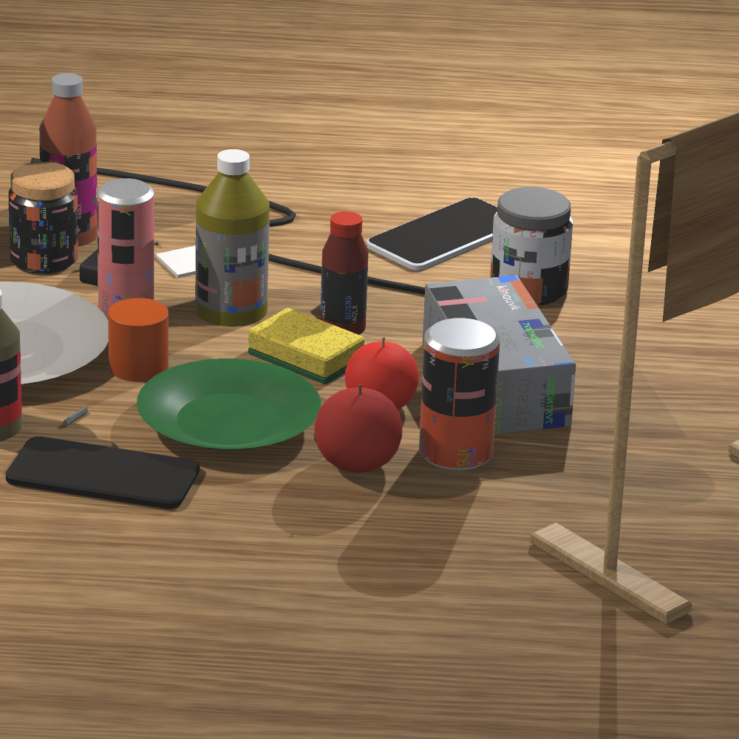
Based on this photo, what's the distance between the plate at pixel (228, 403) and the bottle at pixel (344, 274), in meters? 0.19 metres.
Based on this photo, what's the distance between the spot at (659, 443) and the cylinder at pixel (138, 339), in meters? 0.48 metres.
Based on this photo, what's the distance between the spot at (138, 594) and the spot at (227, 296), in meters? 0.48 metres.
Based on this photo, what's the distance between the spot at (537, 709) and the spot at (646, 208), in meters? 0.40 metres.
Based on this photo, what's the distance between the spot at (225, 451) and the spot at (545, 256), in meters? 0.42 metres.
Looking at this photo, what's the depth of the cylinder at pixel (138, 339), in meters? 2.85 metres.
The plate at pixel (228, 403) is how far from the camera, in meters? 2.84 metres.
